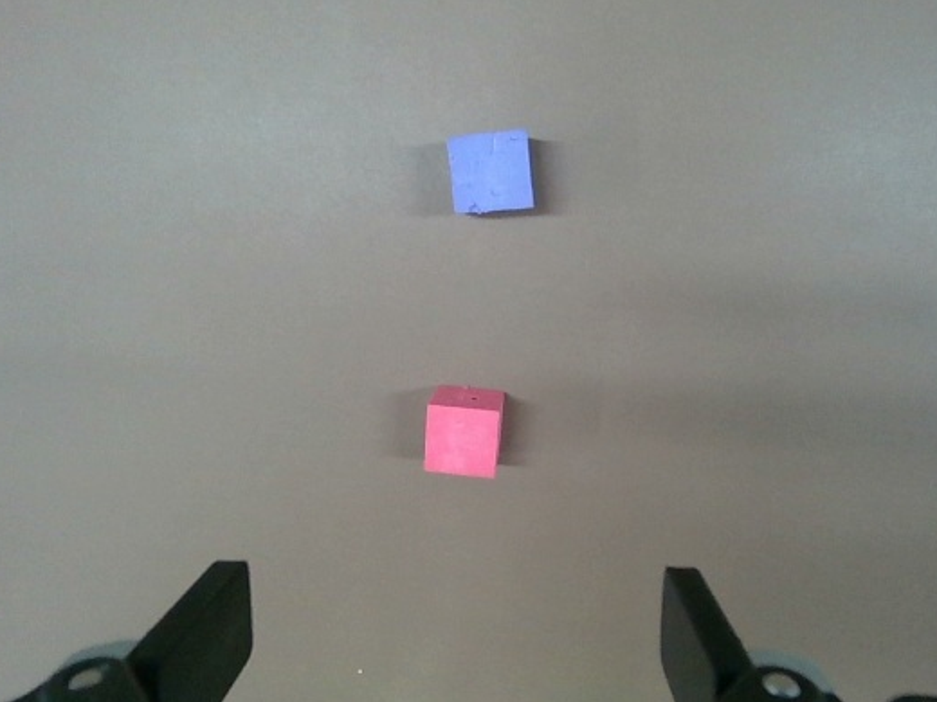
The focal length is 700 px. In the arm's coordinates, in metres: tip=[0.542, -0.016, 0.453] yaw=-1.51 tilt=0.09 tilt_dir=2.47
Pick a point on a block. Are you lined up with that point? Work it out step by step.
Block: pixel (465, 416)
Where the gripper would land: (521, 332)
Error right in the picture ~ -0.044 m
Error up in the picture ~ -0.061 m
Picture right, in the arm's axes = (cos(yaw), sin(yaw)) = (cos(-1.51), sin(-1.51)) = (0.061, -0.998)
Picture up, in the arm's axes = (-sin(yaw), cos(yaw)) = (0.998, 0.061)
Move = error right * picture right + error up * picture up = -0.044 * (0.061, -0.998) + (-0.061) * (0.998, 0.061) = (-0.064, 0.040) m
Target = tip + move = (0.542, -0.016) + (-0.064, 0.040) = (0.478, 0.024) m
Distance to move = sqrt((-0.064)**2 + 0.040**2) = 0.075 m
Lined up (within 0.02 m)? 0.075 >= 0.02, so no
